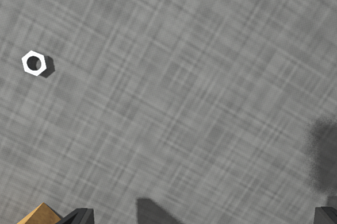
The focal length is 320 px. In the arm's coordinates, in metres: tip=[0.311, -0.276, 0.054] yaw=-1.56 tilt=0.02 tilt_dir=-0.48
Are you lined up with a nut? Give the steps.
Nut: at (29, 63)
Going straight down, the gripper lands at: (197, 182)
Offset right in the image ≈ -0.078 m
Offset up in the image ≈ 0.060 m
Image right, in the arm's axes = (cos(yaw), sin(yaw)) = (cos(-1.56), sin(-1.56)) = (0.011, -1.000)
Image up, in the arm's axes = (-sin(yaw), cos(yaw)) = (1.000, 0.011)
Move = offset right * image right + offset up * image up = -0.078 * (0.011, -1.000) + 0.060 * (1.000, 0.011) = (0.059, 0.079) m
Target = tip + move = (0.311, -0.276) + (0.059, 0.079) = (0.370, -0.197) m
Distance to move = sqrt(0.059^2 + 0.079^2) = 0.099 m
Lined up (within 0.02 m)? 0.099 >= 0.02, so no
